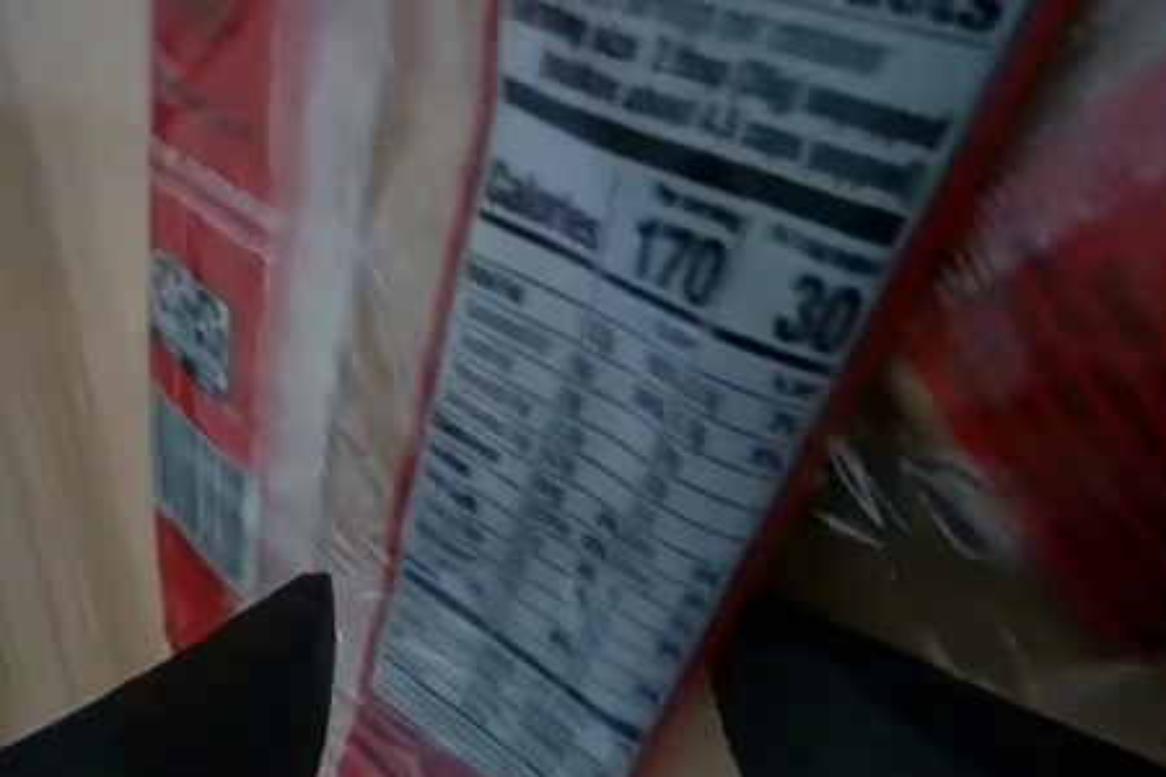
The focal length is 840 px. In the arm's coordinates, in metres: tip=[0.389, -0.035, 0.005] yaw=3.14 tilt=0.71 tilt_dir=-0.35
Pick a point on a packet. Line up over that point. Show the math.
Packet: pixel (641, 444)
Spot straight below the gripper: (546, 619)
Error right in the picture: about 0.015 m
Error up in the picture: about 0.025 m
Picture right, in the arm's axes = (cos(yaw), sin(yaw)) = (cos(3.14), sin(3.14)) = (-1.000, 0.002)
Picture up, in the arm's axes = (-sin(yaw), cos(yaw)) = (-0.002, -1.000)
Move = error right * picture right + error up * picture up = 0.015 * (-1.000, 0.002) + 0.025 * (-0.002, -1.000) = (-0.015, -0.025) m
Target = tip + move = (0.389, -0.035) + (-0.015, -0.025) = (0.374, -0.060) m
Length of the move = sqrt((-0.015)^2 + (-0.025)^2) = 0.029 m
Lined up already (within 0.02 m)? 0.029 >= 0.02, so no
